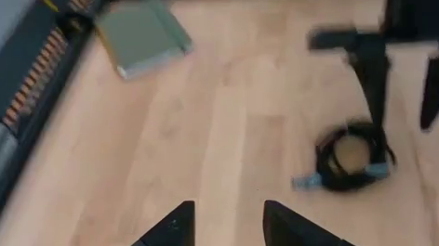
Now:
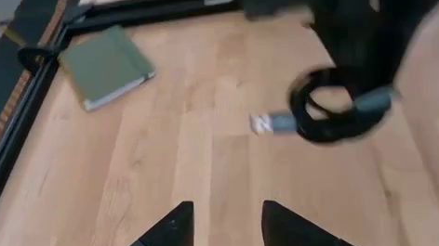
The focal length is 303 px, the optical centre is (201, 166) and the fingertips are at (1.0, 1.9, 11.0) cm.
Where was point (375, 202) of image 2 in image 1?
[410, 196]
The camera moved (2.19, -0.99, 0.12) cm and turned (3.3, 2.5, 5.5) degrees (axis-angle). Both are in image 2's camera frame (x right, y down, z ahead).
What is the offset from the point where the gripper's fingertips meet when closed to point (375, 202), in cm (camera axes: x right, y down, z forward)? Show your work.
Same point in image 1: (410, 196)
Lens distortion: small
Without the rotation = (410, 196) rotated by (-3.3, -2.5, -5.5) degrees = (395, 193)
Disparity in x = 395 - 375 = 20 px
Pixels from centre = 395 - 201 = 194 px
Depth = (focal length × move right - pixels from centre × move ahead) / disparity = (303 × 2.19 - 194 × 0.12) / 20 = (663.57 - 23.28) / 20 = 640.29 / 20 = 32.0 cm
Right of the camera ≈ 18.6 cm
Down from the camera ≈ 3.8 cm
Offset = (right, down, depth) - fingertips = (18.6, 3.8, 32.0) - (1.0, 1.9, 11.0) = (17.6, 1.9, 21.0) cm
Between the fingers? no
